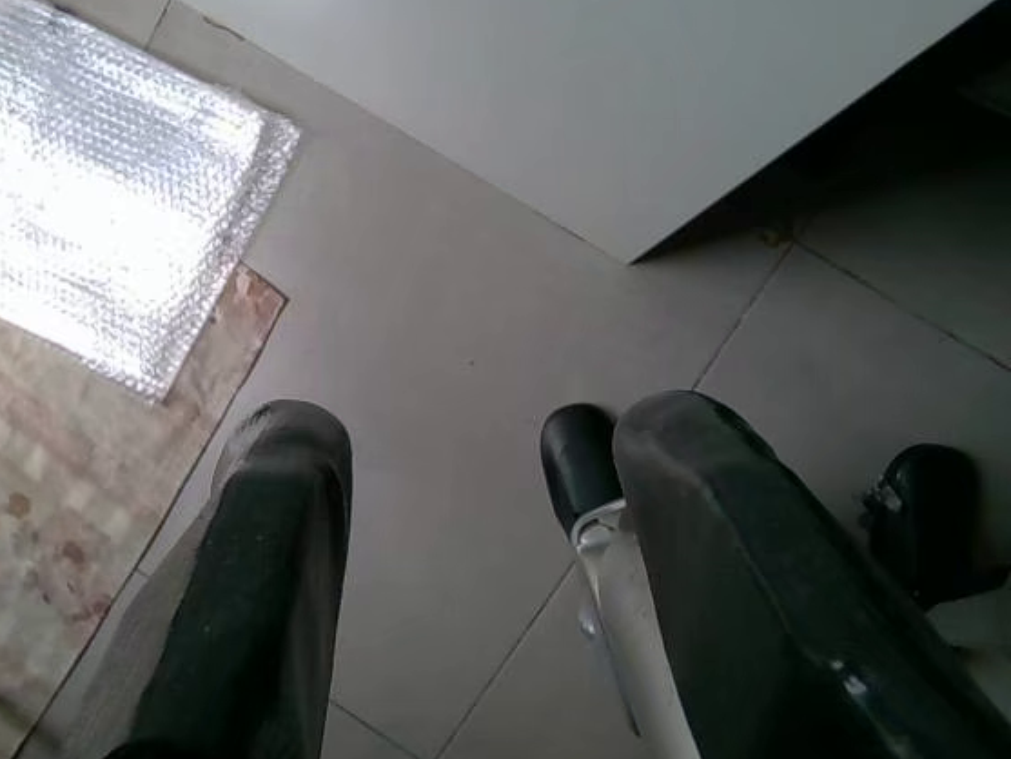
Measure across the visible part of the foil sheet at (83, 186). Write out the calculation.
True size ≈ 28.6 cm
Edge pixels: (15, 323), (148, 57)
Size in the image = √((148 - 15)² + (323 - 57)²) = 297 px
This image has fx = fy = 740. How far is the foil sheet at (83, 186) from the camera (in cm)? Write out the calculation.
Distance = focal length · true size / size in the image = 740 · 28.6 / 297 = 71.3 cm
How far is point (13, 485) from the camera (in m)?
0.747
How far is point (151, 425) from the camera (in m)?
0.718
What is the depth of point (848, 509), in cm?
63.9
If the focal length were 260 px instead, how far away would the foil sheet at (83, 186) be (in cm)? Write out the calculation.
Distance = focal length · true size / size in the image = 260 · 28.6 / 297 = 25.0 cm
